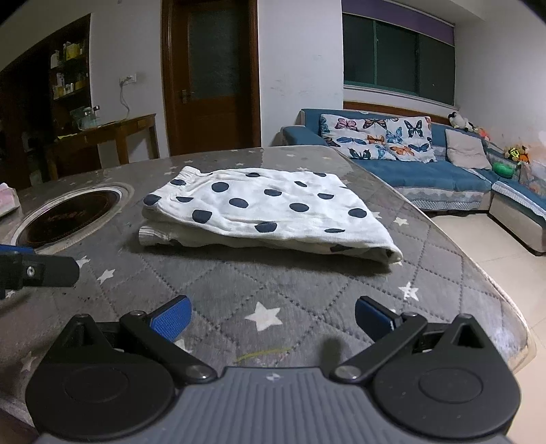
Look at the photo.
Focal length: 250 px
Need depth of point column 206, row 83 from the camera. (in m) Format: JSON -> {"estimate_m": 2.07}
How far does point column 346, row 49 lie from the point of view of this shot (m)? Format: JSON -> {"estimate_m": 2.29}
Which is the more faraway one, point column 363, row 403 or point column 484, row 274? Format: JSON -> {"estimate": "point column 484, row 274"}
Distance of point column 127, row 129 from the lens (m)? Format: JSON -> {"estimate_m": 1.42}
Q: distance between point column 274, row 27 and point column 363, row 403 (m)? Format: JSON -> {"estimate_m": 2.47}
